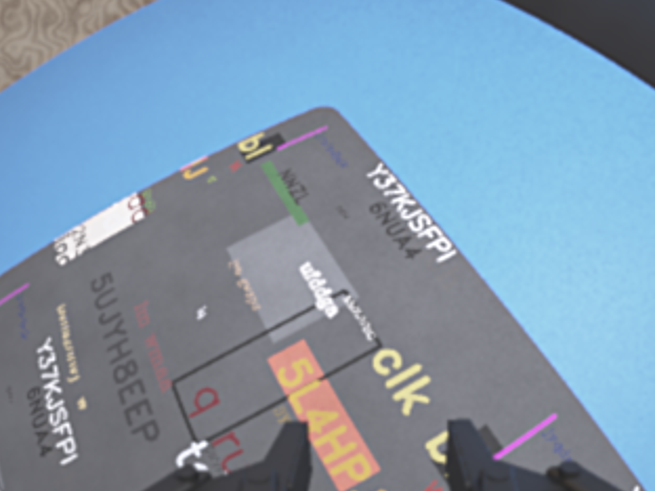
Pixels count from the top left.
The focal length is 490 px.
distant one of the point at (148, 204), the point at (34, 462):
The point at (148, 204)
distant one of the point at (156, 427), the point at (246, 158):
The point at (246, 158)
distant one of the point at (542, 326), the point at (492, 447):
The point at (542, 326)
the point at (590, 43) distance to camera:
0.382m
